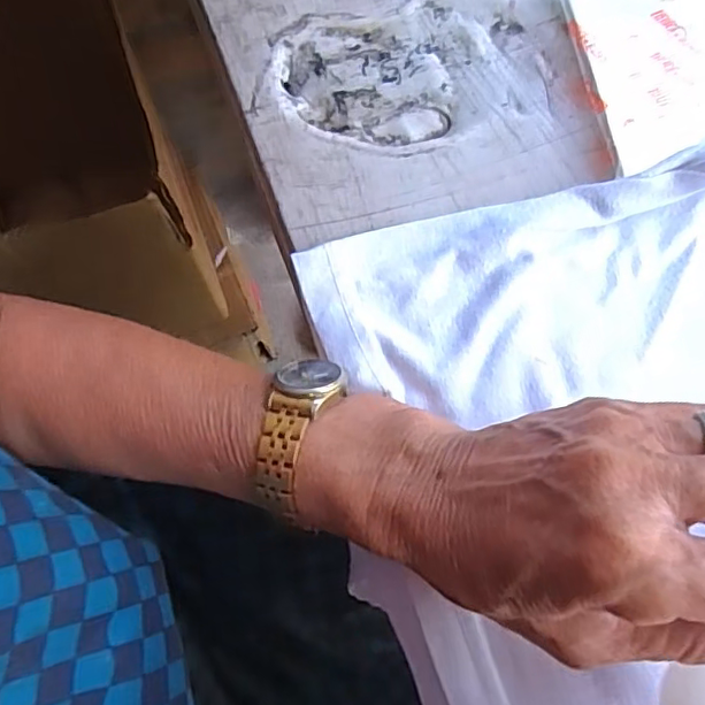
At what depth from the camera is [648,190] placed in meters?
0.26

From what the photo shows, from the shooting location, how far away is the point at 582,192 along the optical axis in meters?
0.27

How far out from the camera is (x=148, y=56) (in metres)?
0.81

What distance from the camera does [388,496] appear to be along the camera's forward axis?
0.22 meters

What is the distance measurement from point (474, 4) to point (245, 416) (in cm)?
23.3

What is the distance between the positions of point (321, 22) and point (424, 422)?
0.21 metres

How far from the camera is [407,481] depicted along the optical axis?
0.726ft

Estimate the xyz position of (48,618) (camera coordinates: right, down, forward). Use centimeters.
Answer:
(-9.6, 8.3, 22.7)

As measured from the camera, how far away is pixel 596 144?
28.5 cm

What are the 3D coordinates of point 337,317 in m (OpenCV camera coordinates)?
(-0.005, -0.016, 0.274)

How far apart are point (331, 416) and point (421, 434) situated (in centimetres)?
3.4

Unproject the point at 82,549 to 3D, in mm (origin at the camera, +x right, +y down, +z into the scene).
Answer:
(-93, 67, 244)

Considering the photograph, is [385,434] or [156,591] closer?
[385,434]

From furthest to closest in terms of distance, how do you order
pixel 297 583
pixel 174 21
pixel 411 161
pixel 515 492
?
pixel 174 21, pixel 297 583, pixel 411 161, pixel 515 492

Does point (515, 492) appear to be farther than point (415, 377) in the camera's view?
No

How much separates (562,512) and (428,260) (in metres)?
0.13

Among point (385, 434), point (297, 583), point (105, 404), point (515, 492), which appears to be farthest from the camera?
point (297, 583)

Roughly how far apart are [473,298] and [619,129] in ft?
0.34

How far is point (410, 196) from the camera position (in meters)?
0.29

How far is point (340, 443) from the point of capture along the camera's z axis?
0.23 metres

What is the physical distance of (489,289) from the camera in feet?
0.88

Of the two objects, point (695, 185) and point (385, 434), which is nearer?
point (385, 434)

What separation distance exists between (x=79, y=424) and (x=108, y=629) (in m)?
0.07
